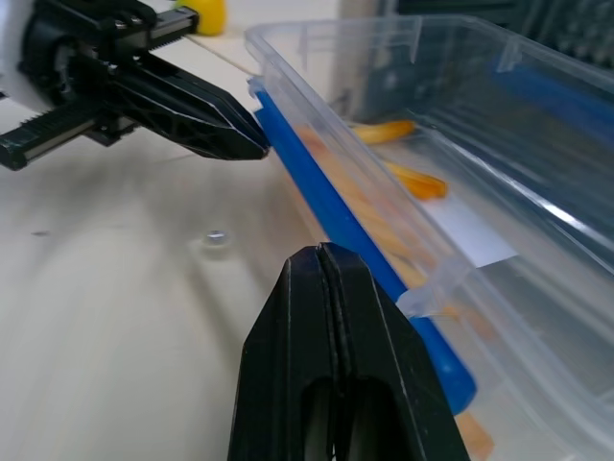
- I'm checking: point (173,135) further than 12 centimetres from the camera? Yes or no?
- yes
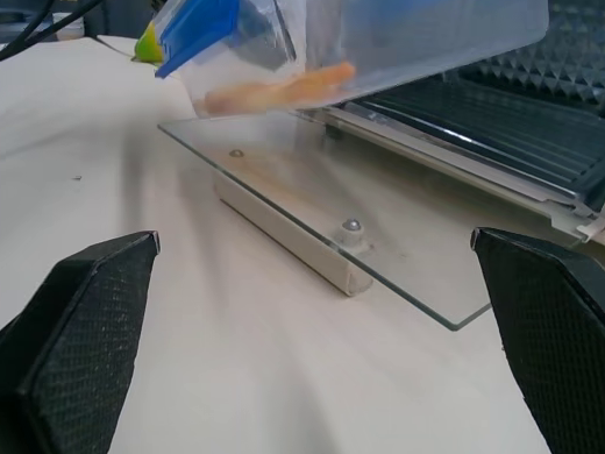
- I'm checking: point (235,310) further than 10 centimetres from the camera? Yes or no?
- yes
